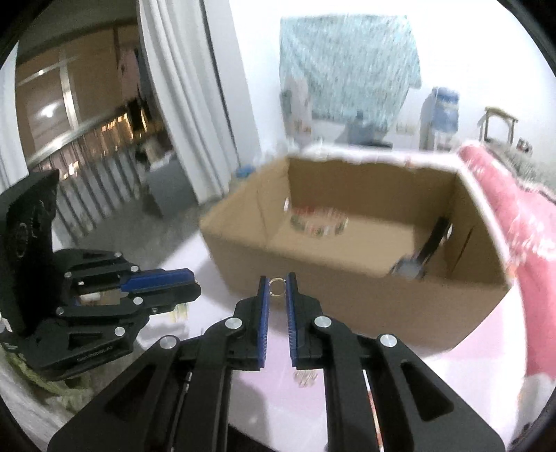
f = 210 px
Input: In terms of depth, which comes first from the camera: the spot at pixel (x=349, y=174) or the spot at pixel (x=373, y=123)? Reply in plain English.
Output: Between the spot at pixel (x=349, y=174) and the spot at pixel (x=373, y=123), the one that comes first in depth is the spot at pixel (x=349, y=174).
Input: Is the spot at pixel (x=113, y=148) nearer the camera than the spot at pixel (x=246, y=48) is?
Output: No.
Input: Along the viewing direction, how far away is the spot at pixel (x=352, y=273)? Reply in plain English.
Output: The z-distance from the camera to the spot at pixel (x=352, y=273) is 14.8 cm.
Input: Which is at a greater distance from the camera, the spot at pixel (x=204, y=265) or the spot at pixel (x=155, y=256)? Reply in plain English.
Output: Between the spot at pixel (x=204, y=265) and the spot at pixel (x=155, y=256), the greater distance from the camera belongs to the spot at pixel (x=155, y=256).
